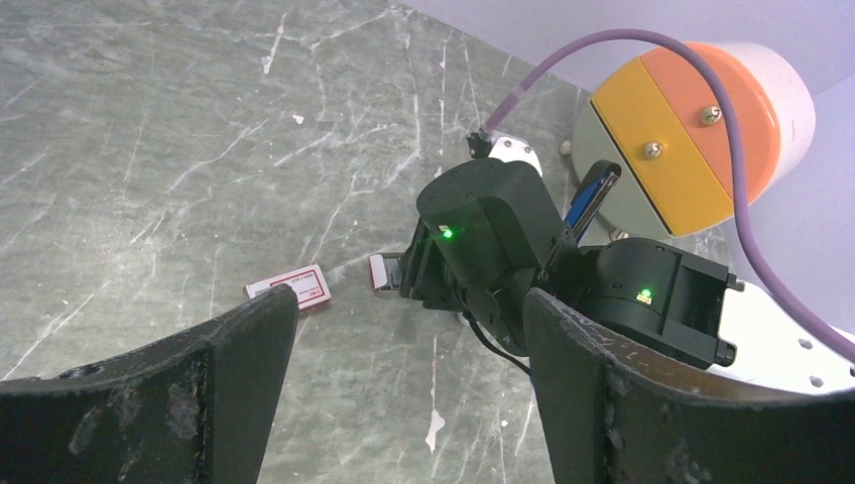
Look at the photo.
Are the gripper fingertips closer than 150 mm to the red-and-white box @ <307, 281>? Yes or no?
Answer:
No.
